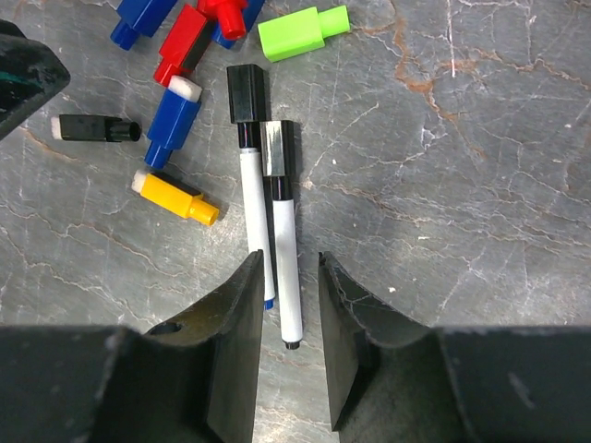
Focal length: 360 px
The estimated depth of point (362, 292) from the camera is 10 cm.
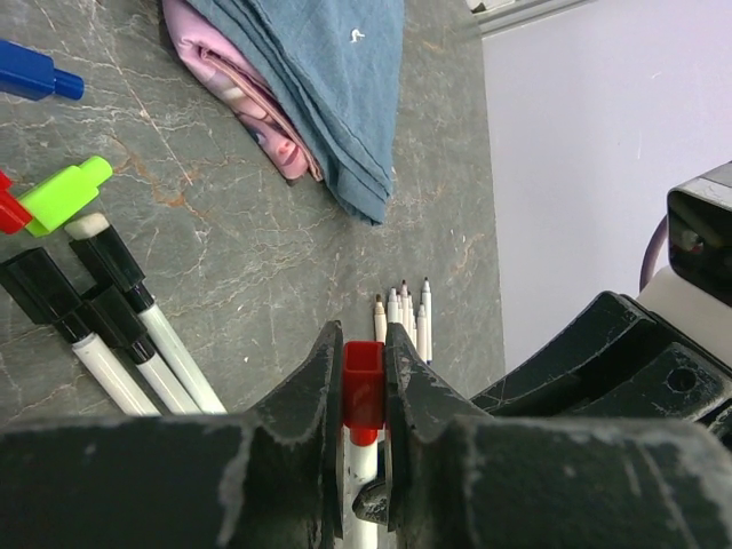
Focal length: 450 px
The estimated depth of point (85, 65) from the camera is 17 cm.
